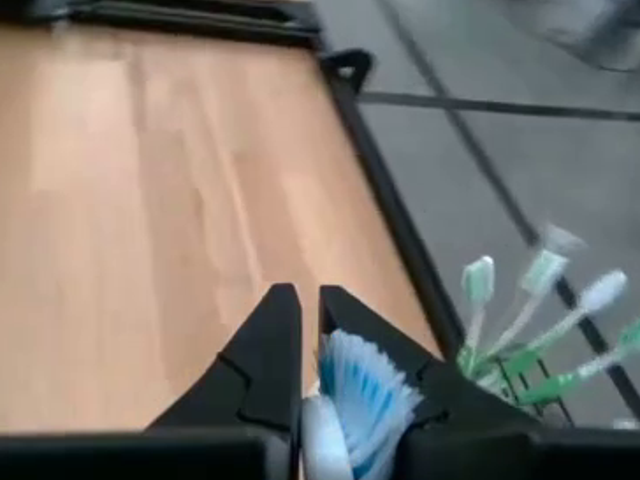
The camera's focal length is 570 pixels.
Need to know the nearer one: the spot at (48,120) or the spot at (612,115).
the spot at (48,120)
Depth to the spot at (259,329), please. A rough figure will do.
82 millimeters
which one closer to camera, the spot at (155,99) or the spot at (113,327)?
the spot at (113,327)
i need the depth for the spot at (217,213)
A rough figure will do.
521 millimeters
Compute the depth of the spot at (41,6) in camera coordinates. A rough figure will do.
567 millimeters
